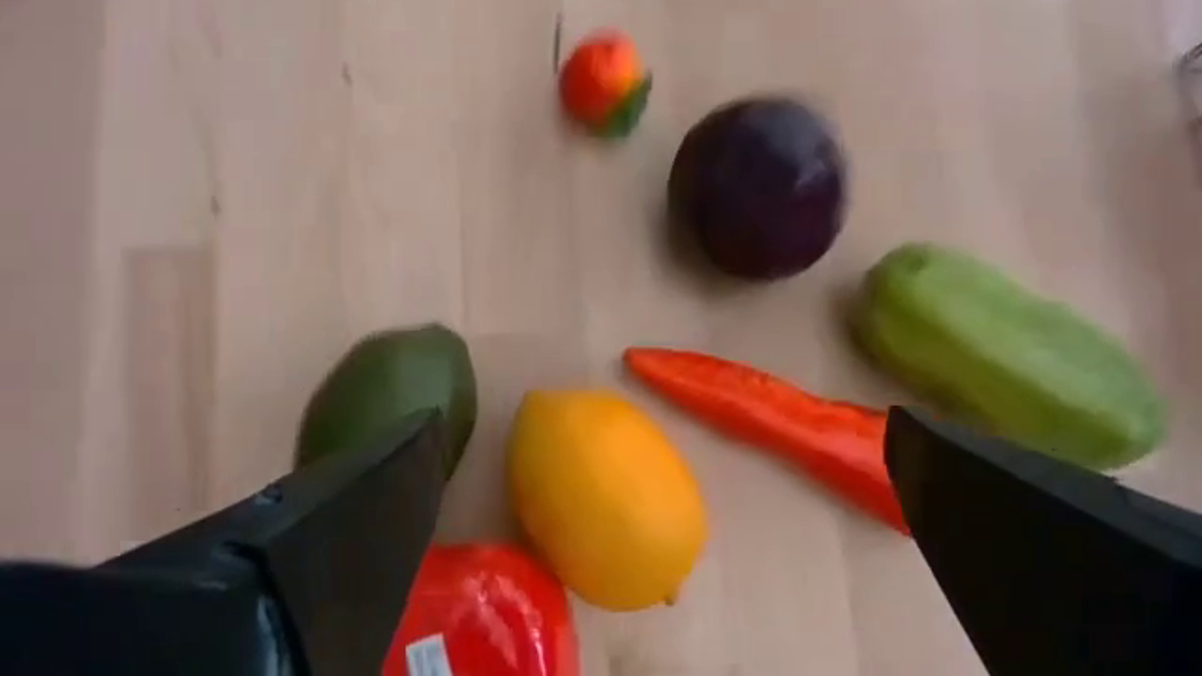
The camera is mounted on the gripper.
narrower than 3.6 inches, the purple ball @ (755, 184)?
Yes
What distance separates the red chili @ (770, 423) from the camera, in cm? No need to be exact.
About 21 centimeters
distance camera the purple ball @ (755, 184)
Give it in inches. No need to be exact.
About 8 inches
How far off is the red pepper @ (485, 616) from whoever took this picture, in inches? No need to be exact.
About 7 inches
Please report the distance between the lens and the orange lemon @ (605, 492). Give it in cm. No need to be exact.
About 18 centimeters
